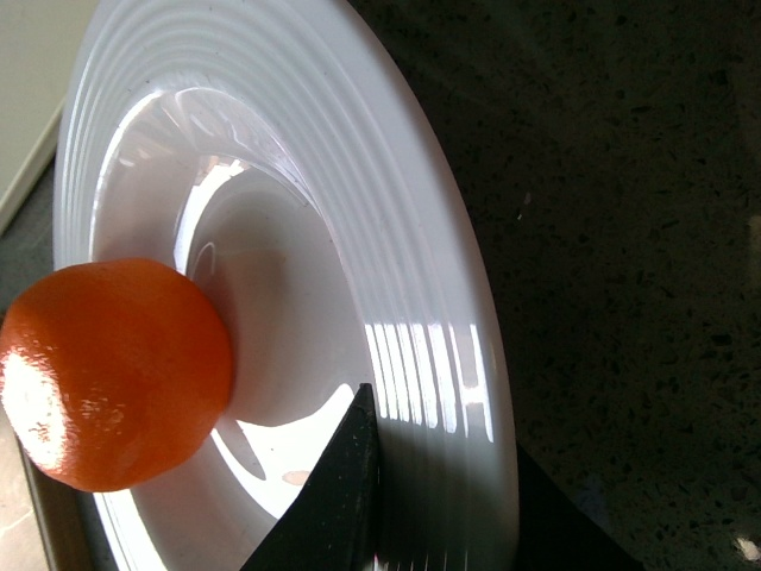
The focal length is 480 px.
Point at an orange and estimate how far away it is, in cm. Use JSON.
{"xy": [117, 353], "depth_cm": 12.7}
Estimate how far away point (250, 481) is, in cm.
16.4
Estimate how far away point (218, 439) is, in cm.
17.2
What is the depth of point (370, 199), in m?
0.073
